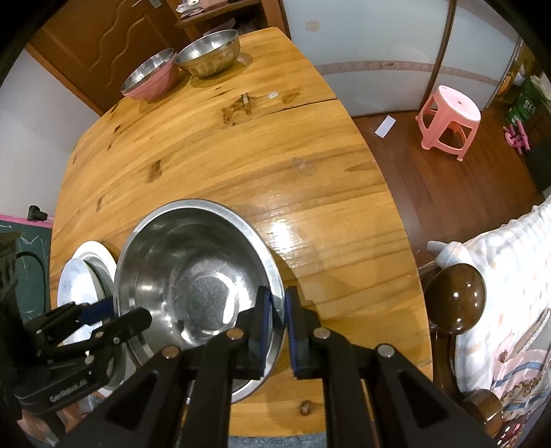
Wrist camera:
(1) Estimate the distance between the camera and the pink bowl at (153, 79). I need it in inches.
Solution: 8.4
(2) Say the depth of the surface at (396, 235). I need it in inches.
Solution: 5.9
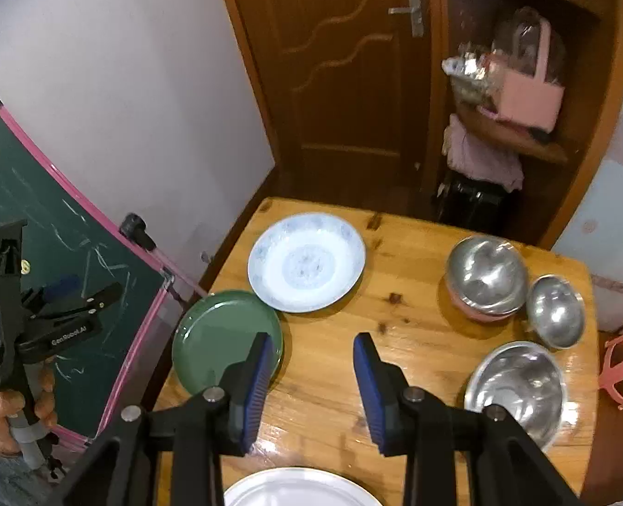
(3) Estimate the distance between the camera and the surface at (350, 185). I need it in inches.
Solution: 59.2
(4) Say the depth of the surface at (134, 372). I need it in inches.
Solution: 35.0
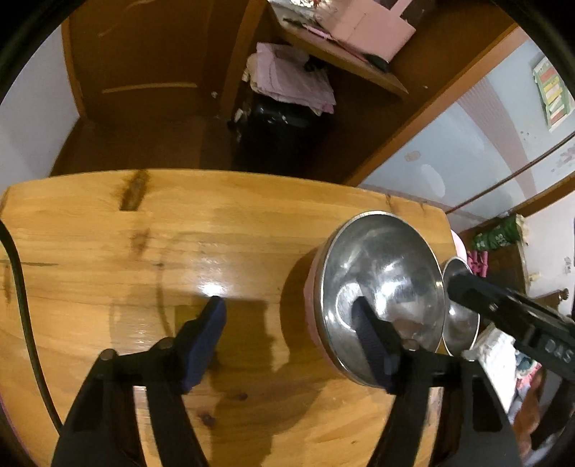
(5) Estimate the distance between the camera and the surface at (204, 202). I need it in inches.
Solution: 6.6
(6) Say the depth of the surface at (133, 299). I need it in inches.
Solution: 4.9
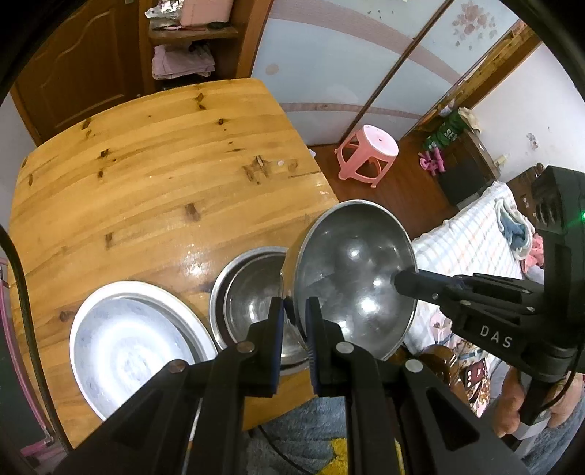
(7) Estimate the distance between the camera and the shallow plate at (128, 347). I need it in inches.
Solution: 7.9
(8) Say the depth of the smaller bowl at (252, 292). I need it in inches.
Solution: 9.5
